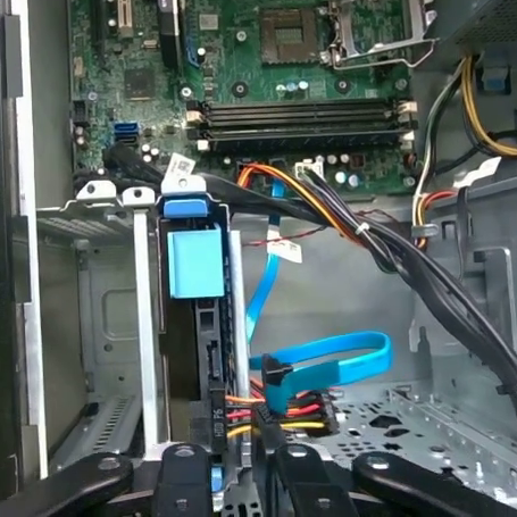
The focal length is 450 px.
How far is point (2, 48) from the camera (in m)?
0.16
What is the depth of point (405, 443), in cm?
24.7
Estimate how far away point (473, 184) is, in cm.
25.4
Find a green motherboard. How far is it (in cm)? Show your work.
Position in the image: (256, 31)
Edge pixels: (72, 84), (409, 84)
Apparent size = 409 - 72 = 337 px
Actual size ≈ 24.2 cm
Depth = focal length × actual size / apparent size = 450 × 24.2 / 337 = 32.3 cm
